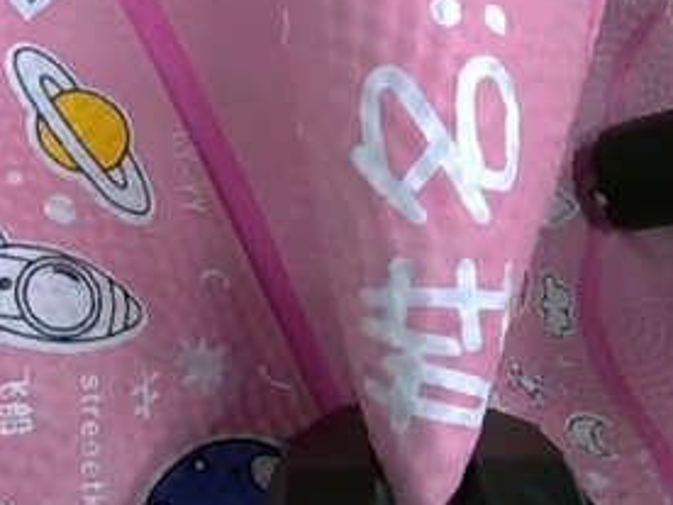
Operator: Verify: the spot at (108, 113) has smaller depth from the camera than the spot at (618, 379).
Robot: Yes
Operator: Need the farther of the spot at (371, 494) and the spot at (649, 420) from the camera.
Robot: The spot at (649, 420)
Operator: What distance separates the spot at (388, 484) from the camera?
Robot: 7.3cm
